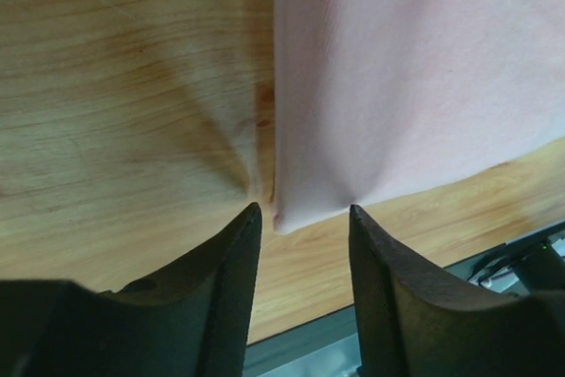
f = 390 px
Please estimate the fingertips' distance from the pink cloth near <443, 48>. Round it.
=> about 0.08 m
